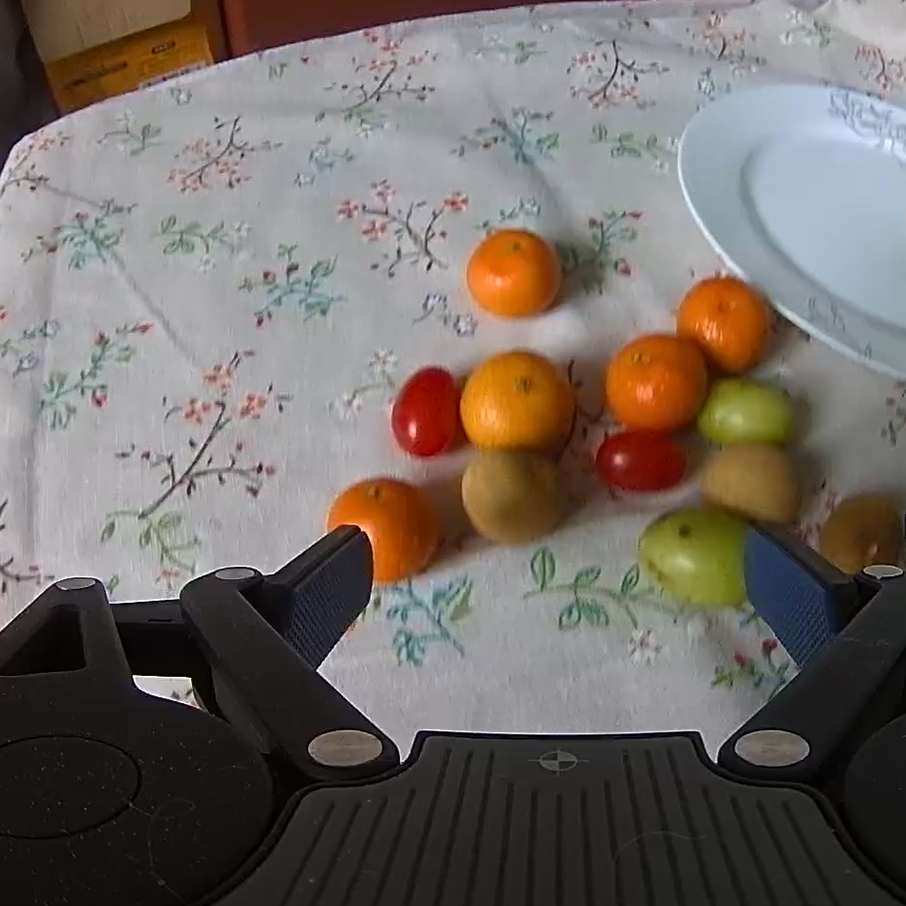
To slip past the cardboard box located at <111, 23> without contact, should the gripper travel along the right or left part of the frame?
right

Looking at a transparency of this image from the side where it reads correctly, is the cardboard box located at <111, 23> to the left or right?
left

